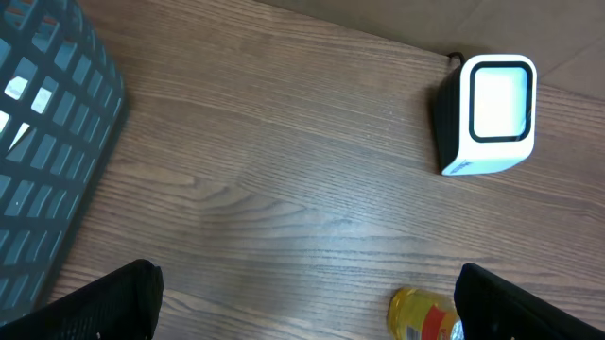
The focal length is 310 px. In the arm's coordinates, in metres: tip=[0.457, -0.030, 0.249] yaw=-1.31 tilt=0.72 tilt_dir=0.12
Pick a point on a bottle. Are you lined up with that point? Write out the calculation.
Bottle: at (423, 319)
Going straight down, the gripper lands at: (274, 258)
Error right in the image ~ 0.131 m
Error up in the image ~ -0.051 m
Image right, in the arm's axes = (cos(yaw), sin(yaw)) = (cos(-1.31), sin(-1.31)) = (0.258, -0.966)
Image up, in the arm's axes = (-sin(yaw), cos(yaw)) = (0.966, 0.258)
Move = error right * image right + error up * image up = 0.131 * (0.258, -0.966) + (-0.051) * (0.966, 0.258) = (-0.015, -0.140) m
Goal = tip + move = (0.457, -0.030) + (-0.015, -0.140) = (0.442, -0.170) m
Distance to move = sqrt((-0.015)**2 + (-0.140)**2) = 0.141 m
Lined up (within 0.02 m)? 0.141 >= 0.02, so no
